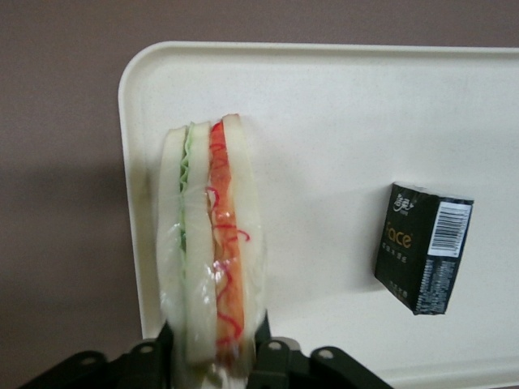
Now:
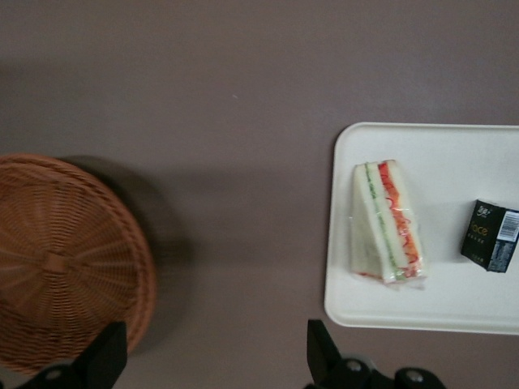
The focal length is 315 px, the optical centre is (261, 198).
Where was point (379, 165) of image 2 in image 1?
[211, 128]
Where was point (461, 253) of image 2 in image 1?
[375, 276]
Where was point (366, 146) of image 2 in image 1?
[185, 91]
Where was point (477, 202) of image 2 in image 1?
[393, 187]
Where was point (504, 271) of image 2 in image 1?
[443, 311]
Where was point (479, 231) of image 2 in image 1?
[399, 240]
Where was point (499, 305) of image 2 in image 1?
[437, 351]
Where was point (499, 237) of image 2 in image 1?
[431, 250]
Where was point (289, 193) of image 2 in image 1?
[44, 192]
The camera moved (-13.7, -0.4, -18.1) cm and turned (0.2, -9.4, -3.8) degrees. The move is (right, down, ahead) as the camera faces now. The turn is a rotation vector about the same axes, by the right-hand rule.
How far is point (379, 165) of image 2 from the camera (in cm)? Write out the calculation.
Same point in image 1: (211, 128)
Lens distortion: small
Corrected for the turn = (211, 128) rotated by (-0.2, 9.4, 3.8) degrees = (268, 129)
Shift in x = 268 - 379 = -111 px
Pixels from centre = 268 - 261 = 7 px
Depth = (focal length * move right - pixels from centre * move ahead) / shift = (315 * (-13.7) - 7 * (-18.1)) / (-111) = (-4315.5 - (-126.7)) / (-111) = -4188.8 / (-111) = 37.7 cm
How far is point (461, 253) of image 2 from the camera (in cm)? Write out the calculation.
Same point in image 1: (375, 276)
Lens distortion: small
Corrected for the turn = (375, 276) rotated by (-0.2, 9.4, 3.8) degrees = (432, 293)
Shift in y = 293 - 253 = 40 px
Pixels from centre = 293 - 198 = 95 px
Depth = (focal length * move down - pixels from centre * move ahead) / shift = (315 * (-0.4) - 95 * (-18.1)) / 40 = (-126 - (-1719.5)) / 40 = 1593.5 / 40 = 39.8 cm
